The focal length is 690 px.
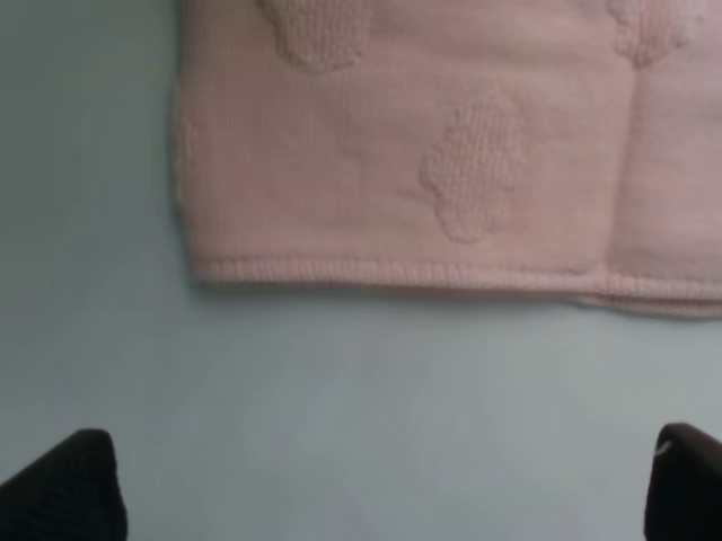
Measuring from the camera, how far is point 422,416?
0.661 feet

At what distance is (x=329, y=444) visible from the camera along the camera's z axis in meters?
0.20

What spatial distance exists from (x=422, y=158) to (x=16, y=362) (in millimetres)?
128

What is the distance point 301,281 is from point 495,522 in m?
0.10

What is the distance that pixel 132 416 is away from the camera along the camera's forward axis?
0.20 meters

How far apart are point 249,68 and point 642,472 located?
161 millimetres

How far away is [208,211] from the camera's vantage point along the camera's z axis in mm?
179

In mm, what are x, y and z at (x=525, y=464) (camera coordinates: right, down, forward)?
(48, 57, 206)

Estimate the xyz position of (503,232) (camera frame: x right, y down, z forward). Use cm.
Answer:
(3.7, -1.1, 18.3)

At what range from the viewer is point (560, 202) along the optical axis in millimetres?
182

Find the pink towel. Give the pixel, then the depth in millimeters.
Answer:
(451, 147), 179 millimeters

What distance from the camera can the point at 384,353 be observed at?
19.7 centimetres

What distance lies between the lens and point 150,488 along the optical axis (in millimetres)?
208

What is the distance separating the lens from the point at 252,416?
20.2 centimetres
